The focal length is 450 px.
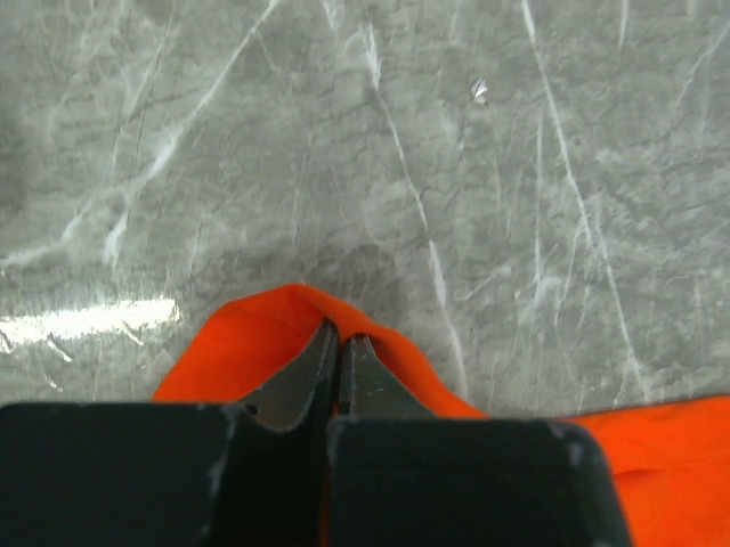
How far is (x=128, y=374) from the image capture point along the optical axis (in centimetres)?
17.6

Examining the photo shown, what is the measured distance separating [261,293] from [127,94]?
98mm

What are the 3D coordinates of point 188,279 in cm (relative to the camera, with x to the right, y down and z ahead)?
(-7.2, 0.1, 18.5)

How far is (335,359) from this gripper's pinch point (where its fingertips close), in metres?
0.04

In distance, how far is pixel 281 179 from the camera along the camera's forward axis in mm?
199

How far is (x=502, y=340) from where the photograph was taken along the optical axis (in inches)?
9.05

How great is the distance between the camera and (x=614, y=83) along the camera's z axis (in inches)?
10.36

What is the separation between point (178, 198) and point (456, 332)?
14.2 centimetres

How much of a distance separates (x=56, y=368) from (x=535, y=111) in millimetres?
258

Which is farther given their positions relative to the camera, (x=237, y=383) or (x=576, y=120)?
(x=576, y=120)

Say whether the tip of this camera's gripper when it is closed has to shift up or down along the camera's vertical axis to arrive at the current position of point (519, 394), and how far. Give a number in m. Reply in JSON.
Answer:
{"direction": "down", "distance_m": 0.044}

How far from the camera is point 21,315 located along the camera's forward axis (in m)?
0.17

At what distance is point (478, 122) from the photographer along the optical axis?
0.23 metres

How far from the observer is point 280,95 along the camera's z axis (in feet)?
0.66

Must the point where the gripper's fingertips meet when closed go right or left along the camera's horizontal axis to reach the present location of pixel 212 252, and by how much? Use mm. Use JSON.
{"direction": "left", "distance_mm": 58}

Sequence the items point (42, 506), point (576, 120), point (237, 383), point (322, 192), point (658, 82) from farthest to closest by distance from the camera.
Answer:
point (658, 82) > point (576, 120) > point (322, 192) > point (237, 383) > point (42, 506)

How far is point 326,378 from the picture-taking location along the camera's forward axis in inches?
3.72

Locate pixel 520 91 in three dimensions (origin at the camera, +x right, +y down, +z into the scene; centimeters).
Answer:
(8.6, -10.1, 24.2)

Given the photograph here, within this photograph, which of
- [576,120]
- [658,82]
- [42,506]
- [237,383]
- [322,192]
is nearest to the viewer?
[42,506]

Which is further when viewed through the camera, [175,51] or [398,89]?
[398,89]

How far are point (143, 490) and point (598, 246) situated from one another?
0.27m

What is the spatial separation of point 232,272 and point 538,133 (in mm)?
179

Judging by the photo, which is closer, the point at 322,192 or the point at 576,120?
the point at 322,192

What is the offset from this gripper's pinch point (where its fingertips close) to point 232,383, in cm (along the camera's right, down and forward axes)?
(-4.8, 2.6, 3.4)

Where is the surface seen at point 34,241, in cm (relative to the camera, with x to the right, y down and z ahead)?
(-12.5, -1.4, 16.8)

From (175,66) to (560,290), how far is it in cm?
21.8

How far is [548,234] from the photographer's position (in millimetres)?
242
